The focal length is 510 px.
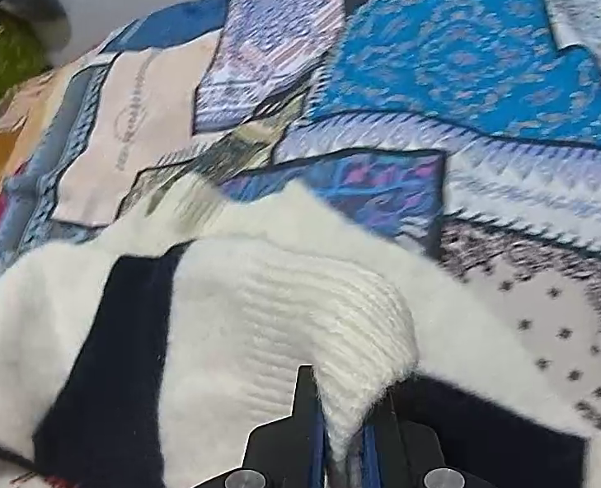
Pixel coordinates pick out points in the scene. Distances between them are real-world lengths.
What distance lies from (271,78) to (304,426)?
1.634ft

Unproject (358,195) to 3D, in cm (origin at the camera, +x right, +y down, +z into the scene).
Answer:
(3.5, -3.0, 31.3)

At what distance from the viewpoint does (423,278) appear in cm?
23.4

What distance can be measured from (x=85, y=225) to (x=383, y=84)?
0.352m

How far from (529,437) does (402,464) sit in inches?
5.92

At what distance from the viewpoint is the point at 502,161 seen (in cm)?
33.0

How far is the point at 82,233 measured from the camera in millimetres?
527

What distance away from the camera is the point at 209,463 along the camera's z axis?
15.3 cm

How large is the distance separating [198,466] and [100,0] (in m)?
1.687

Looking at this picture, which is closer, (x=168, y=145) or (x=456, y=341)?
(x=456, y=341)

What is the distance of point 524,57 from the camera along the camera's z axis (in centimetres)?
41.8

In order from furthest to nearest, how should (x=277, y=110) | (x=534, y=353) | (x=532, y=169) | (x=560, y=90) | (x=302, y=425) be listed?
(x=277, y=110), (x=560, y=90), (x=532, y=169), (x=534, y=353), (x=302, y=425)

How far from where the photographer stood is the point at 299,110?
0.423 m

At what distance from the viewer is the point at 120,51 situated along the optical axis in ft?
2.238

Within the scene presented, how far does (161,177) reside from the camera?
53.6 centimetres

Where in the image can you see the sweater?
(18, 349)

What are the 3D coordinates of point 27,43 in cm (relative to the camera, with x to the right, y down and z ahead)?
(-96.2, -70.4, 150.3)

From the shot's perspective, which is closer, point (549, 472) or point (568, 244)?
point (549, 472)
